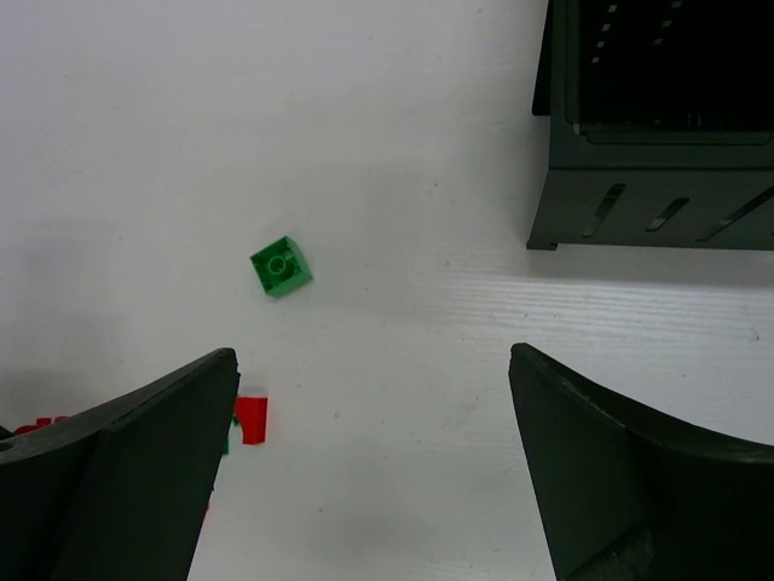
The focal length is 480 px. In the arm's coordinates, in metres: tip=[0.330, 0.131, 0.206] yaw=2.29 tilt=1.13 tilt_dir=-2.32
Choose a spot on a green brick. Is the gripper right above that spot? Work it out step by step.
Green brick: pixel (283, 271)
Spot straight below the gripper: (440, 386)
Offset right in the picture ≈ -0.105 m
Offset up in the picture ≈ 0.081 m
Picture right, in the arm's axes = (cos(yaw), sin(yaw)) = (cos(2.29), sin(2.29)) = (-0.659, 0.752)
Picture up, in the arm's axes = (-sin(yaw), cos(yaw)) = (-0.752, -0.659)
Move = offset right × picture right + offset up × picture up = -0.105 × (-0.659, 0.752) + 0.081 × (-0.752, -0.659) = (0.008, -0.132) m
Goal = tip + move = (0.330, 0.131) + (0.008, -0.132) = (0.338, -0.001) m
Length of the move = √(0.008² + (-0.132)²) = 0.132 m
Lined up (within 0.02 m)? 0.132 ≥ 0.02, so no
